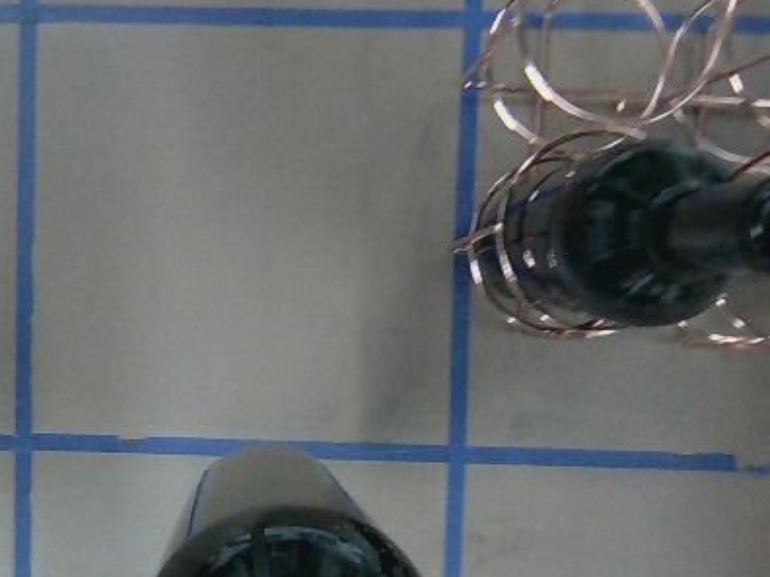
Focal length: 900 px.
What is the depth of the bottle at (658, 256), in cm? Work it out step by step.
True span: about 6.5 cm
Edges: (644, 324), (683, 146)
Apparent span = sqrt((683 - 644)^2 + (324 - 146)^2) = 182 px
Depth = focal length * true span / apparent span = 900 * 6.5 / 182 = 32.1 cm
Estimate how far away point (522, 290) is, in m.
0.401
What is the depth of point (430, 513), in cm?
50.6
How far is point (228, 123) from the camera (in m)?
0.494
